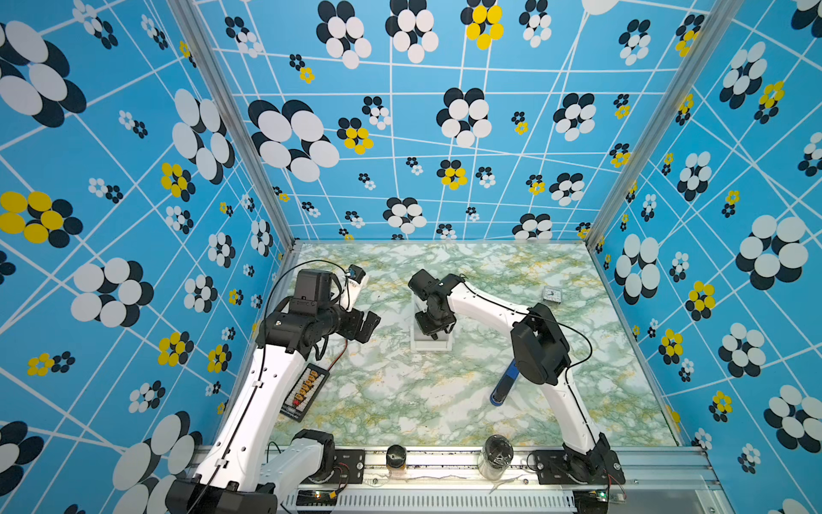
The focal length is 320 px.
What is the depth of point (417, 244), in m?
1.215
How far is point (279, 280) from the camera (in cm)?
55.7
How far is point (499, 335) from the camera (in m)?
0.974
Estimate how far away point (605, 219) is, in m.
1.142
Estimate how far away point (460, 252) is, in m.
1.195
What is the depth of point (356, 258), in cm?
117.9
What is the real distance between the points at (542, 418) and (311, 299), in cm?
66.8
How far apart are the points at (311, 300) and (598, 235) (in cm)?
109.6
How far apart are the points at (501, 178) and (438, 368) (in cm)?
65.0
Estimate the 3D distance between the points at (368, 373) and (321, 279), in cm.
43.6
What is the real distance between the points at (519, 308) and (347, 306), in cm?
33.4
